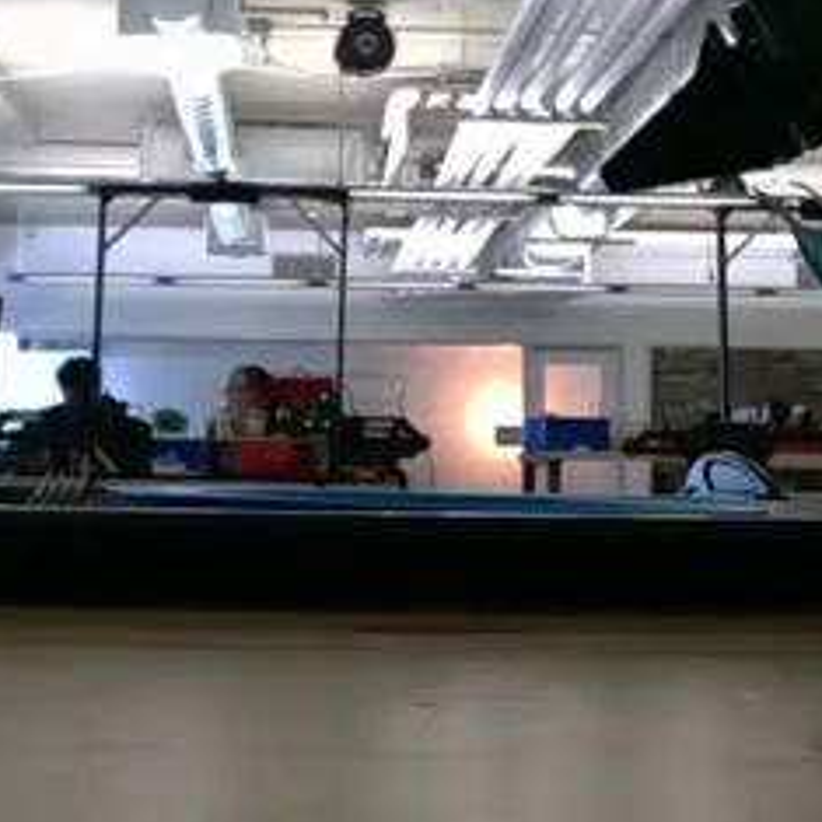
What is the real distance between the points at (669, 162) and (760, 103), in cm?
4.7
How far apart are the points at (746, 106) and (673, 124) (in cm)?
3.3
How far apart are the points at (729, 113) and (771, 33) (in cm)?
7.1
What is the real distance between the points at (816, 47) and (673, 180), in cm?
12.2
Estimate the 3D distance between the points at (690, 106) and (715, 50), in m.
0.030
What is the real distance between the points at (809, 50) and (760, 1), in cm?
2.5
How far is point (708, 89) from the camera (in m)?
0.486
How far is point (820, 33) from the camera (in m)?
0.412
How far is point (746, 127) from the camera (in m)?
0.475
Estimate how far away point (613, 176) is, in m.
0.509
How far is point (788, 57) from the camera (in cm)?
41.5
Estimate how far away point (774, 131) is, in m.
0.459
